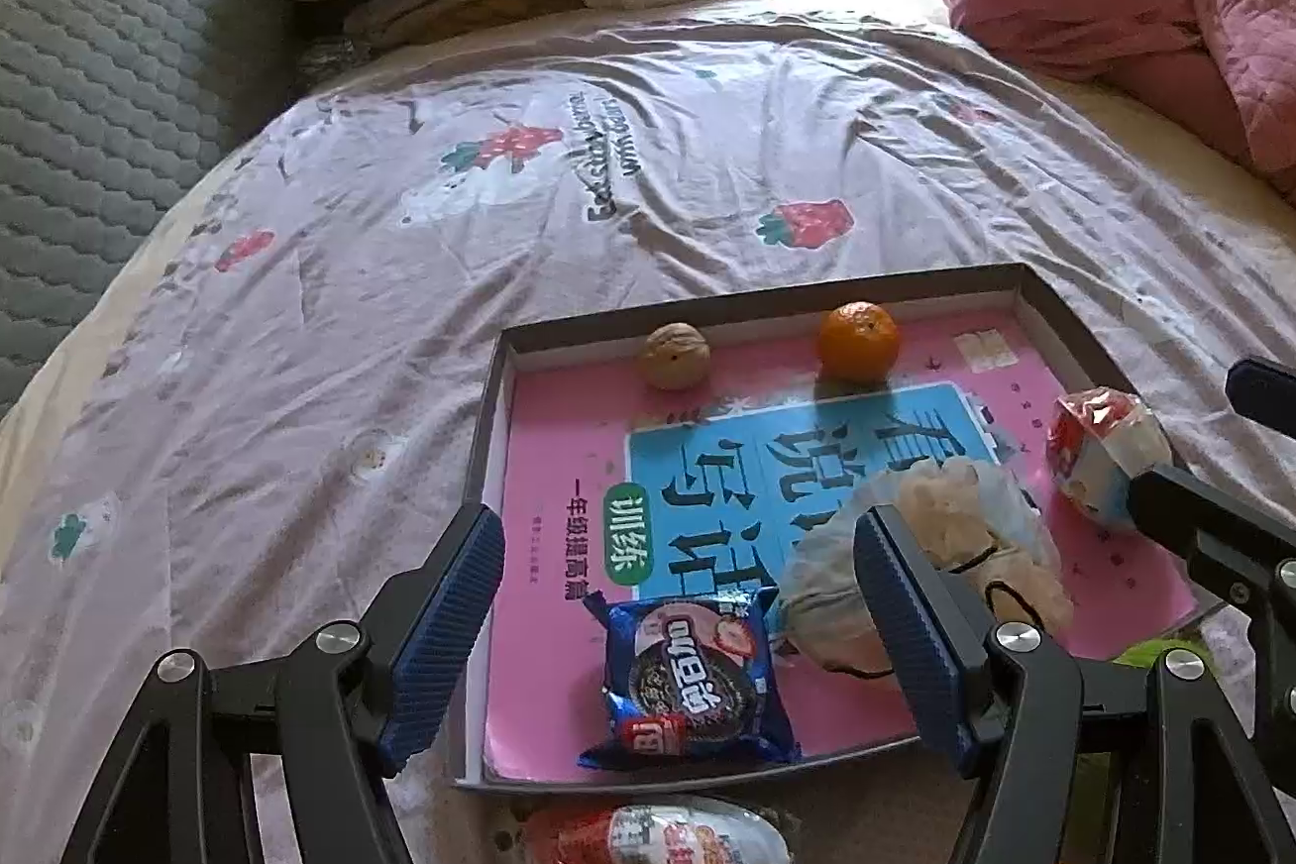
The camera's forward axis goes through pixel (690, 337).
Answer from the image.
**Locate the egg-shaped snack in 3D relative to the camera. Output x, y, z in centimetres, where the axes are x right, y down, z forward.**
(16.2, 4.0, 19.2)

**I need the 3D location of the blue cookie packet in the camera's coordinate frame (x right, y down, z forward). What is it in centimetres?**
(0.2, 10.3, 17.3)

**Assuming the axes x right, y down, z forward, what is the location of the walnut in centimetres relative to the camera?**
(-0.6, 0.2, 29.3)

